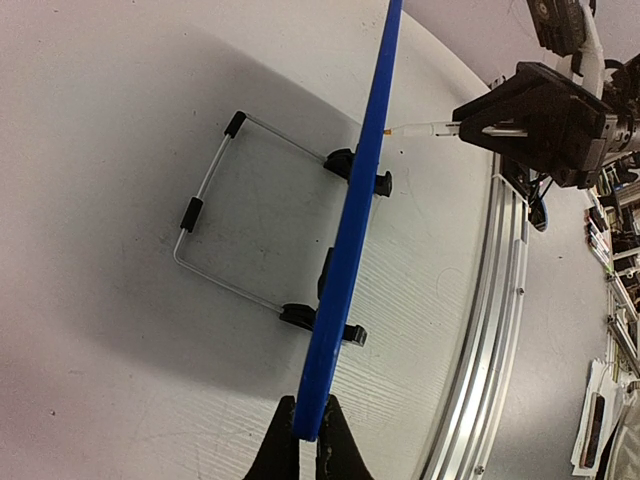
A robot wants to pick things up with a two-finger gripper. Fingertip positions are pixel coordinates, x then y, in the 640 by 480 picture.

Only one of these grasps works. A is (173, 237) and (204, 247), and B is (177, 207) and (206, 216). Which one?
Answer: B

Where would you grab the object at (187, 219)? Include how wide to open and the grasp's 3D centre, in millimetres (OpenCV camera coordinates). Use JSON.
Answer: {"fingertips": [[173, 206], [210, 221]], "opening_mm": 33, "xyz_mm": [-96, -16, 262]}

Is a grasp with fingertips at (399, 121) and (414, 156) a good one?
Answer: Yes

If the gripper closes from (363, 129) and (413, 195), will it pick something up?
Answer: No

